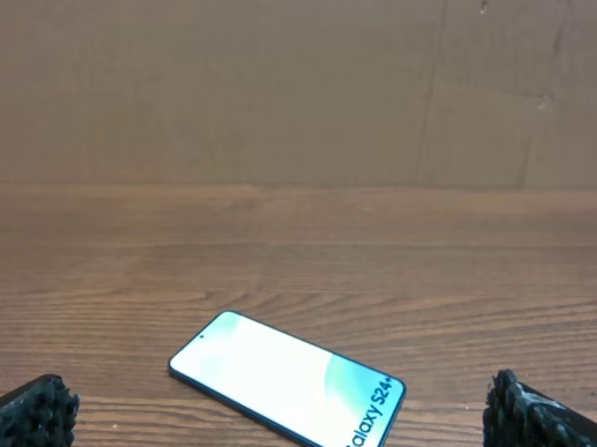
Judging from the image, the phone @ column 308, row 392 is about 16 cm long.
